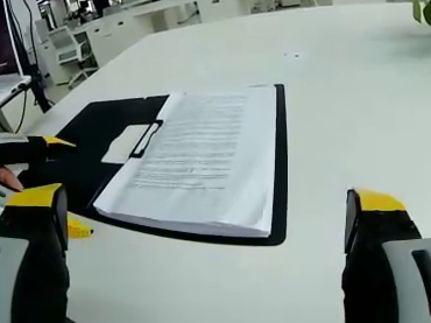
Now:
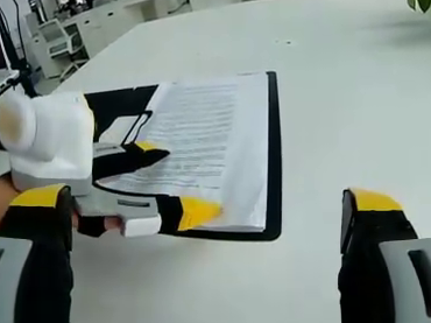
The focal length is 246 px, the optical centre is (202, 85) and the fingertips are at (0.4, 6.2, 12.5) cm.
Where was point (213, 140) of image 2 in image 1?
[221, 147]
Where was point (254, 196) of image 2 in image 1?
[260, 202]
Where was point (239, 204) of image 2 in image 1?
[245, 208]
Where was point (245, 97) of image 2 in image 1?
[253, 107]
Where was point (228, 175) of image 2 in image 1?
[235, 178]
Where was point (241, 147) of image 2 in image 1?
[248, 153]
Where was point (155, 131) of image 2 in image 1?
[165, 138]
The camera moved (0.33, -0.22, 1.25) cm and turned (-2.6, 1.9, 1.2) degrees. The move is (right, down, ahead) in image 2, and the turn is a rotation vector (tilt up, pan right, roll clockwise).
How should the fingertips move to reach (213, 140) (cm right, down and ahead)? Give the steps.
In image 1: (221, 147)
Lens distortion: small
With the camera's turn undone = (221, 147) rotated by (2.6, -1.9, -1.2) degrees = (214, 135)
Disparity in y = 135 − 140 = -5 px, too small to triangulate
Depth ≈ 30.9 cm
Right of the camera = (x − centre x) × depth / focal length = (213 − 202) × 30.9 / 246 = 1.4 cm
Down from the camera = (y − centre y) × depth / focal length = (140 − 85) × 30.9 / 246 = 6.9 cm
Offset = (right, down, depth) − fingertips = (1.4, 6.9, 30.9) − (0.4, 6.2, 12.5) = (1.0, 0.7, 18.4) cm
If I closed now, would that point be between the fingertips? no
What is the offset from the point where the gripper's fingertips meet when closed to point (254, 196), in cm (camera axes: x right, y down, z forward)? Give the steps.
In image 1: (260, 202)
Lens distortion: too large to triangulate
Depth ≈ 22.0 cm
Right of the camera ≈ 5.1 cm
Down from the camera ≈ 10.9 cm
Offset = (right, down, depth) − fingertips = (5.1, 10.9, 22.0) − (0.4, 6.2, 12.5) = (4.7, 4.7, 9.5) cm
If I closed now, would that point be between the fingertips? no
